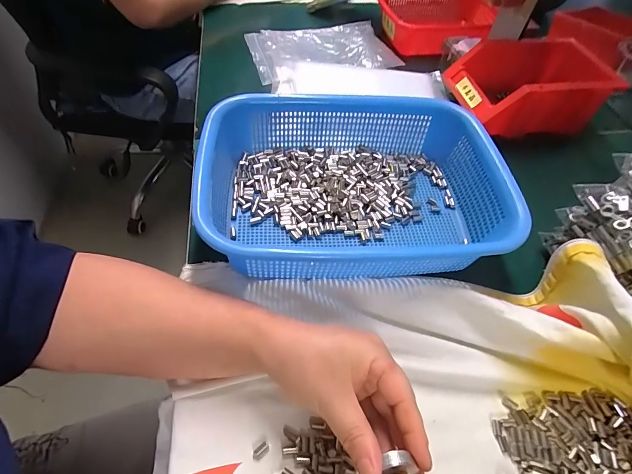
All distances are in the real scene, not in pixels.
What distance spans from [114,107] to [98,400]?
0.769m

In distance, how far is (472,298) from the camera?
28.3cm

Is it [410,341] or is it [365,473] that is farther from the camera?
[410,341]

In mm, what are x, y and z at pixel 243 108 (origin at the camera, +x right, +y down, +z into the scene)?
(-77, -137, 372)

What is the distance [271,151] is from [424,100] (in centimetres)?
18.1

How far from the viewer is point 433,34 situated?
1.881 feet

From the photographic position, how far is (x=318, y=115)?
1.275ft

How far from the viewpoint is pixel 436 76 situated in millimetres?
538

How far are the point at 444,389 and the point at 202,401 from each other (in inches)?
7.61

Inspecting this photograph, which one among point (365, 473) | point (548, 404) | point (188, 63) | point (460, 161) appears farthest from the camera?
point (188, 63)

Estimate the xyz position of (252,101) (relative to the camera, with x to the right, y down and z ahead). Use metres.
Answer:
(-0.068, -0.145, 0.371)

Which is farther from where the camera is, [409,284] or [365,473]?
[409,284]

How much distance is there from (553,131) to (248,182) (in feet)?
1.403

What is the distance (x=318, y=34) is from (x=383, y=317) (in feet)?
1.733

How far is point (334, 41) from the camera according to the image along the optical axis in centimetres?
60.8

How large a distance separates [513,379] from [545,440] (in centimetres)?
4.5

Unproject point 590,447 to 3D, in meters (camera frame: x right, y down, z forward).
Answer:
(0.206, 0.158, 0.261)

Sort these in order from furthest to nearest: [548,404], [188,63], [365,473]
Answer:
1. [188,63]
2. [548,404]
3. [365,473]

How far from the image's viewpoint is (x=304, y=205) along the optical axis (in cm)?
36.5

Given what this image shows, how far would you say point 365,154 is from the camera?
0.416m

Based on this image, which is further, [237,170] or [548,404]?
[237,170]

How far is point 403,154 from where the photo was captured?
16.98 inches

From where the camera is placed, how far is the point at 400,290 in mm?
300
